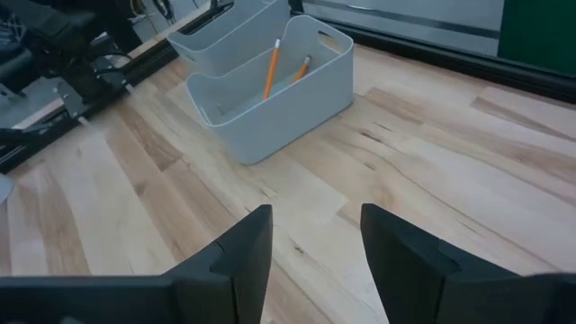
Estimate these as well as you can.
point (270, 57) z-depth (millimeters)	429
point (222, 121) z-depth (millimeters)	438
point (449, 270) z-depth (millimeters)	60
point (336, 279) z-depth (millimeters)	259
